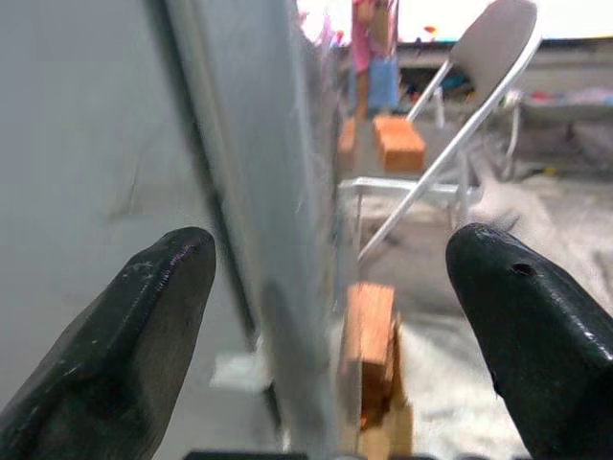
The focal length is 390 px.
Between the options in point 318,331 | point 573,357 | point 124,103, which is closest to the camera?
point 573,357

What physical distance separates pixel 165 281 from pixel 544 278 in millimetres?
68

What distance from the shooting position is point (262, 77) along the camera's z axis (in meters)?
0.133

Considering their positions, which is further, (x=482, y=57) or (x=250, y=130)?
(x=482, y=57)

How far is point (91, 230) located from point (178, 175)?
0.201 ft

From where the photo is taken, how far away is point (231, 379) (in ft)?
0.842

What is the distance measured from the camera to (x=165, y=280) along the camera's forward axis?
0.072 metres

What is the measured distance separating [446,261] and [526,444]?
0.044 m

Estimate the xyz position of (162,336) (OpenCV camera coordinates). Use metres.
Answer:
(-0.026, 0.019, 0.069)

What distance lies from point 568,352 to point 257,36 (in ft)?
0.394

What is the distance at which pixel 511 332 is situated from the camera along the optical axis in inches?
2.96

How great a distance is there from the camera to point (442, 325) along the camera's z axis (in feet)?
3.440

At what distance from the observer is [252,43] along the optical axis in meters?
0.128

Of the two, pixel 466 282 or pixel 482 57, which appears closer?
pixel 466 282

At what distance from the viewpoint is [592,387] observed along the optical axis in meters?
0.058

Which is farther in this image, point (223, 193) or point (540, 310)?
point (223, 193)

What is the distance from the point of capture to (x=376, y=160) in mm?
972

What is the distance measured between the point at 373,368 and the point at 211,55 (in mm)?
763

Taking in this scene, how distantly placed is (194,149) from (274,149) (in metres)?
0.032

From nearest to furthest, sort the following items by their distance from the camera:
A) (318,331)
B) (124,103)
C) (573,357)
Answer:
(573,357) < (124,103) < (318,331)

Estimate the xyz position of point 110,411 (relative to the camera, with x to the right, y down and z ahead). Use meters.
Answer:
(-0.030, 0.027, 0.059)

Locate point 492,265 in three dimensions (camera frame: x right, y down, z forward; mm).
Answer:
(37, 7, 78)

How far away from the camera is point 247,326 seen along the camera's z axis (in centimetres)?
22.1
